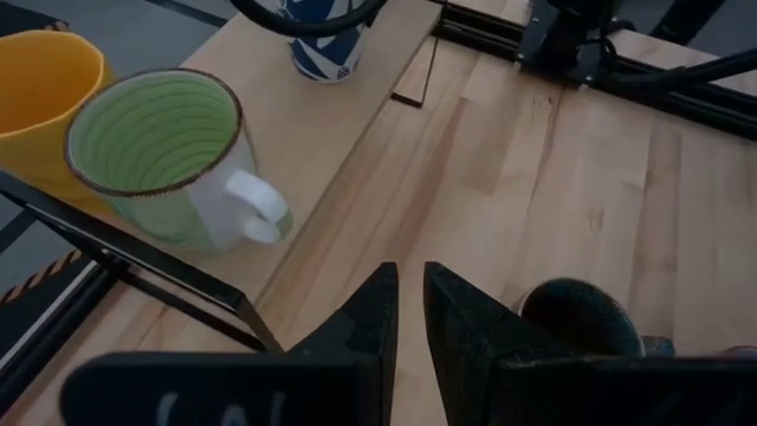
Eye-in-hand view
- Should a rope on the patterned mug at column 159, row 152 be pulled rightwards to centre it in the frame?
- yes
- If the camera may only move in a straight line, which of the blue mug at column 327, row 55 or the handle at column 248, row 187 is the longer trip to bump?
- the blue mug
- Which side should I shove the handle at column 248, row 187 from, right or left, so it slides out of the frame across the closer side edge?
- right
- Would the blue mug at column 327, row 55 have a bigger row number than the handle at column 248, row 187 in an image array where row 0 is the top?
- no
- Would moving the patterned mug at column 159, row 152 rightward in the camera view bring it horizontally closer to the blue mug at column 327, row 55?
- yes
